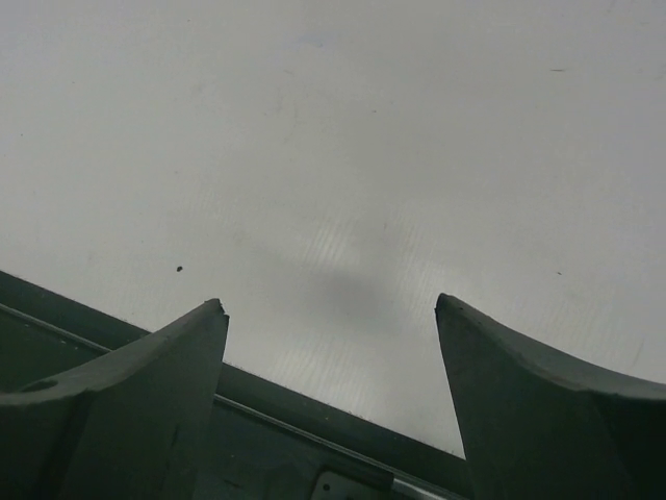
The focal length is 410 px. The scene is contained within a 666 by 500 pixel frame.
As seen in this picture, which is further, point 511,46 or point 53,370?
point 53,370

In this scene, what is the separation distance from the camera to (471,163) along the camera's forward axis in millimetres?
351

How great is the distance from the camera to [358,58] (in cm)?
35.9

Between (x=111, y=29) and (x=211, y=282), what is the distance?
25.6cm

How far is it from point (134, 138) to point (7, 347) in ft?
0.760

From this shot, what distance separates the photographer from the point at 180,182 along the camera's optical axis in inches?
14.62

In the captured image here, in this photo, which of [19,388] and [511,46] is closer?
[511,46]

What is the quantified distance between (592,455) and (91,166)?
430mm

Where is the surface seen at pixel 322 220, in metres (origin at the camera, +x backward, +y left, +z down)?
(-0.361, 0.011, -0.031)

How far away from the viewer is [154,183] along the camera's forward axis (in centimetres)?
37.3

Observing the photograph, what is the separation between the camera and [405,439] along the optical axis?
35.5 cm

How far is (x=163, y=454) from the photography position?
9.5 cm

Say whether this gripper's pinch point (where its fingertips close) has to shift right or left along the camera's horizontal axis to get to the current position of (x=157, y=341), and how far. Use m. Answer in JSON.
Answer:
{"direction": "left", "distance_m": 0.043}

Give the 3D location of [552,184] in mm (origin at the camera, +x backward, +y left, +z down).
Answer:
(-346, -187, -61)

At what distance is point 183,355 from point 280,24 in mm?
349

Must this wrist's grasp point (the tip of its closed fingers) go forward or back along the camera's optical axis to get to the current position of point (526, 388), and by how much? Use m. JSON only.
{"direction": "back", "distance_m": 0.069}

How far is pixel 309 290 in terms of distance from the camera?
0.362 m

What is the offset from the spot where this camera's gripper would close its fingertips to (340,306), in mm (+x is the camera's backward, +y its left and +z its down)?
(-210, -7, 28)

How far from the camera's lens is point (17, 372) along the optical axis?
379mm

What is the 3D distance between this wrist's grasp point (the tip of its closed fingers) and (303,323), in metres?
0.218

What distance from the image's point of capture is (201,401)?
122mm

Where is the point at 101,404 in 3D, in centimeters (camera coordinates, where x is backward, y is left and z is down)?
(-7.0, 4.1, 2.6)

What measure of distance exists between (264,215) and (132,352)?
0.912ft

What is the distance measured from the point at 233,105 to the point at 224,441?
302 mm
